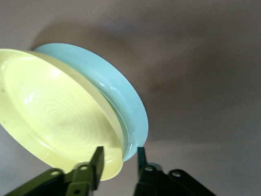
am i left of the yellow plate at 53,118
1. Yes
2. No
2

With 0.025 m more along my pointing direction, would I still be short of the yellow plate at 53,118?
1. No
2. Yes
2

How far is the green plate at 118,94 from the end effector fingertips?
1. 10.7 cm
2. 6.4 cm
2

